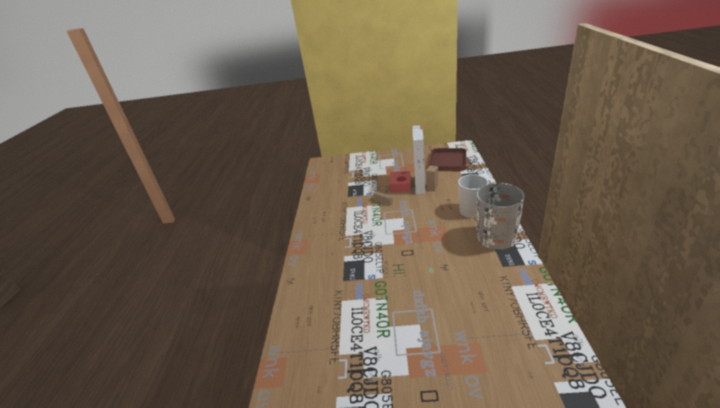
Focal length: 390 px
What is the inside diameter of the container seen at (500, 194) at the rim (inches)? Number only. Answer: 3
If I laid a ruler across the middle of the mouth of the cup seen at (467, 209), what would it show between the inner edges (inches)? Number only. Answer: 2
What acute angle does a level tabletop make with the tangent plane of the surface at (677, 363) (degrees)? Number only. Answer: 90
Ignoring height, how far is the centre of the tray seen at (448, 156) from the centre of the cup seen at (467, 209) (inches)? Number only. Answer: 10
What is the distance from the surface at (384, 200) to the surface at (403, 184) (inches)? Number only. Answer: 3
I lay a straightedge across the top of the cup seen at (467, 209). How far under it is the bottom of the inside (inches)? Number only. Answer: 3
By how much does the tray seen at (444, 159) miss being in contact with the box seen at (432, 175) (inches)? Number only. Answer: 3
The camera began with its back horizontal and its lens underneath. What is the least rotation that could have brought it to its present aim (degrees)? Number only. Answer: 57
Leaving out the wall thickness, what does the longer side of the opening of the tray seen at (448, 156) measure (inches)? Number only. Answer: 4
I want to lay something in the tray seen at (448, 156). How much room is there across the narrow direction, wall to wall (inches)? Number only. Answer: 4
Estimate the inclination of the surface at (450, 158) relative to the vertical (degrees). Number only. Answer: 90
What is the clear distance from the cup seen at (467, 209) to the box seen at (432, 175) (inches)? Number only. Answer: 4
